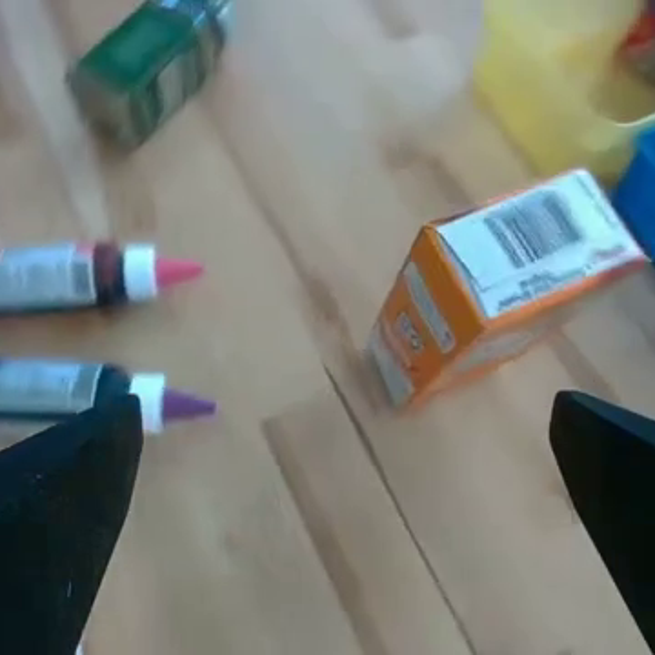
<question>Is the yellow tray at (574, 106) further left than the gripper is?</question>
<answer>no</answer>
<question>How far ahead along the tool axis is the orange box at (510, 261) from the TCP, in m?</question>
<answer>0.099 m</answer>
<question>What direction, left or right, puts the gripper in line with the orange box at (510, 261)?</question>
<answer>right</answer>
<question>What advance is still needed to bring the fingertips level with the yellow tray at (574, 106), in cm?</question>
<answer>24.7 cm</answer>
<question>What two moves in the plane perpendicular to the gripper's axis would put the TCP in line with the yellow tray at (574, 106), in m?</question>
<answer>right by 0.133 m, then up by 0.054 m</answer>
